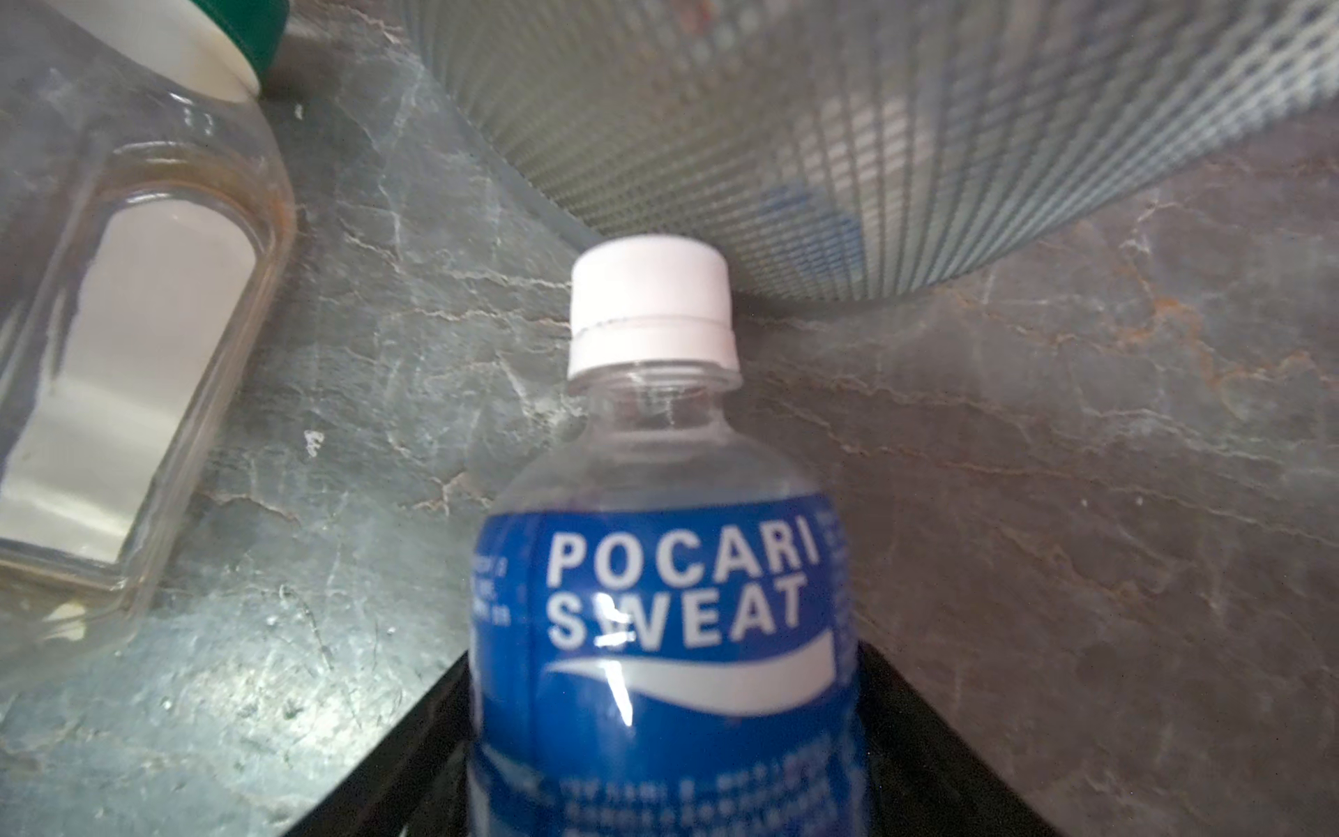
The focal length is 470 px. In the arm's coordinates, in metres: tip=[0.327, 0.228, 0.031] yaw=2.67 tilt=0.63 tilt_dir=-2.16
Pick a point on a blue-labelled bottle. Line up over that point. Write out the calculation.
Blue-labelled bottle: at (667, 580)
Spot straight below the gripper: (648, 641)
Error right in the image ≈ -0.002 m
Error up in the image ≈ 0.024 m
Image right, in the arm's axes = (cos(yaw), sin(yaw)) = (cos(2.67), sin(2.67)) = (-0.891, 0.454)
Image up, in the arm's axes = (-sin(yaw), cos(yaw)) = (-0.454, -0.891)
Move = error right · image right + error up · image up = -0.002 · (-0.891, 0.454) + 0.024 · (-0.454, -0.891) = (-0.009, -0.022) m
Goal = tip + move = (0.327, 0.228) + (-0.009, -0.022) = (0.318, 0.206) m
Length of the move = √((-0.009)² + (-0.022)²) = 0.024 m
Lined up already (within 0.02 m)? 0.024 ≥ 0.02, so no
